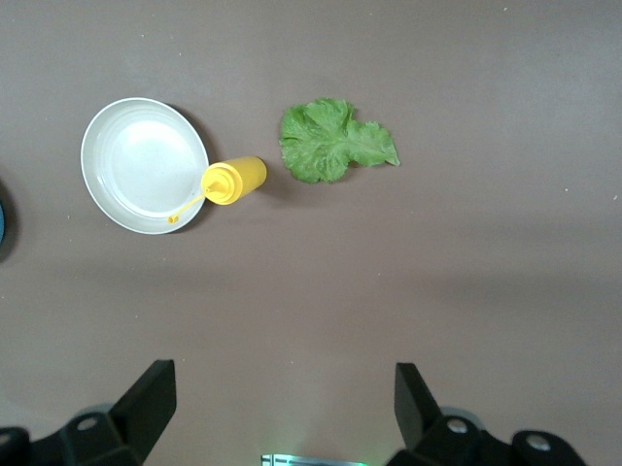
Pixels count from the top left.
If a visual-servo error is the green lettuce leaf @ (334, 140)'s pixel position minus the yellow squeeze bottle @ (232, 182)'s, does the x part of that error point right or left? Right.
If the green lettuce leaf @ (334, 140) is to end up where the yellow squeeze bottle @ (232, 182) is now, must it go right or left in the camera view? Left.
